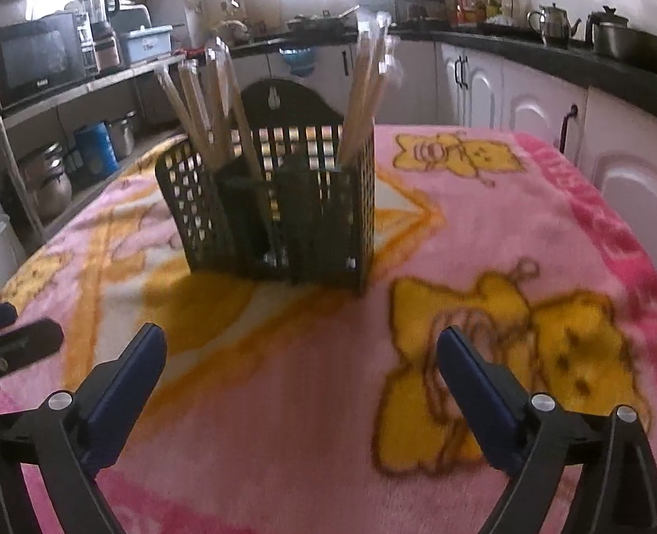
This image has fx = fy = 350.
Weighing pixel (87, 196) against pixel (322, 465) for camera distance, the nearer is pixel (322, 465).
